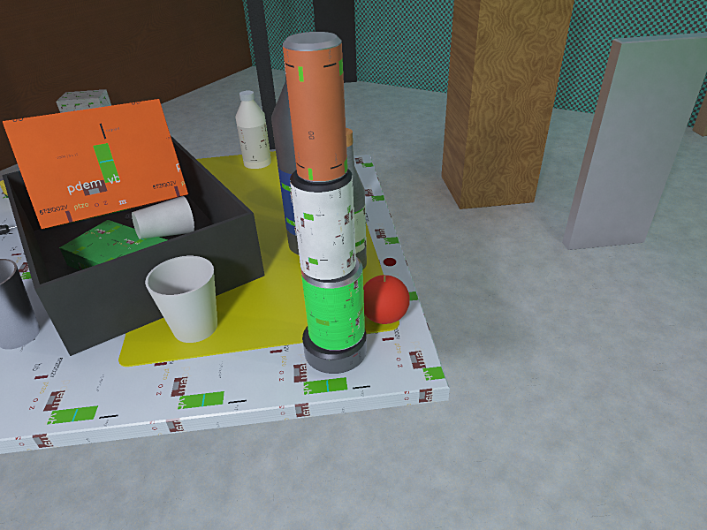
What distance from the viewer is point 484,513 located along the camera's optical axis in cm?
121.9

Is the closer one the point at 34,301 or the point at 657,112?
the point at 34,301

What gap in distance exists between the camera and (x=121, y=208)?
82.3cm

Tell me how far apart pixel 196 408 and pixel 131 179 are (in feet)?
1.343

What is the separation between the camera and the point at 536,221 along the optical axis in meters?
2.248

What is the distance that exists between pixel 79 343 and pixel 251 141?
0.585 m

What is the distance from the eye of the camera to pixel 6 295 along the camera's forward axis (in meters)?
0.678

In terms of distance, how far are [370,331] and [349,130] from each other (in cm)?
28.7

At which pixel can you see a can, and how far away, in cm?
(324,226), 53.8 cm

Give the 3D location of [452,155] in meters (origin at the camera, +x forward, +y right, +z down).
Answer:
(2.385, 0.461, -0.511)

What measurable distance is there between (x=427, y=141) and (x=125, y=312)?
250.9 cm

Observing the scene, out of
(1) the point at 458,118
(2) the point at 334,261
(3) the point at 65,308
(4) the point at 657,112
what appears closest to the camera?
(2) the point at 334,261

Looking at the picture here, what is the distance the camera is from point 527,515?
1.212 metres

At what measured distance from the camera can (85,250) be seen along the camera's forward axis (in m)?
0.843

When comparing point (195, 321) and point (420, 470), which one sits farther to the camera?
point (420, 470)

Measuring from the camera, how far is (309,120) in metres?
0.474

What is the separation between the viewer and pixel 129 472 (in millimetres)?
1341

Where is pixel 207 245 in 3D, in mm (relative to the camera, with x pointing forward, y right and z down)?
(747, -214, -29)
